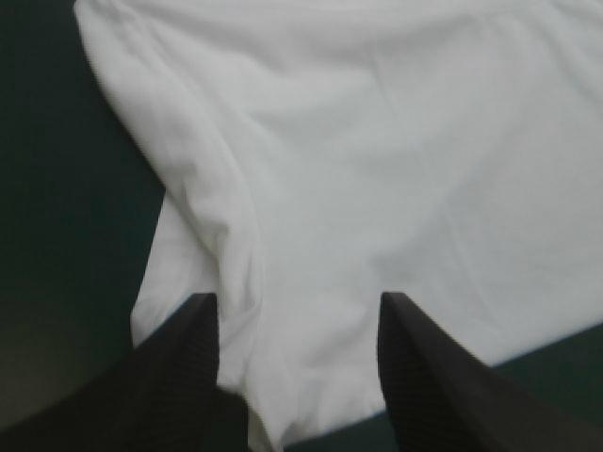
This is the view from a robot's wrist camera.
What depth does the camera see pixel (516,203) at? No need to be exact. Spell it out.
twenty-nine centimetres

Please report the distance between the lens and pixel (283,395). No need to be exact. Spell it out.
twenty-four centimetres

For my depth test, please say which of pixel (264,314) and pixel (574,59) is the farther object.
pixel (574,59)

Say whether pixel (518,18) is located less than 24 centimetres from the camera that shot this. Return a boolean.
false

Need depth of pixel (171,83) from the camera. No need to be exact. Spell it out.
twenty-six centimetres

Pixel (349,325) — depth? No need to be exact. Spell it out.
twenty-six centimetres

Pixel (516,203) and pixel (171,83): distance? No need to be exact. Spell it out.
twenty-two centimetres

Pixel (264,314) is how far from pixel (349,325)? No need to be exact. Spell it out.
five centimetres

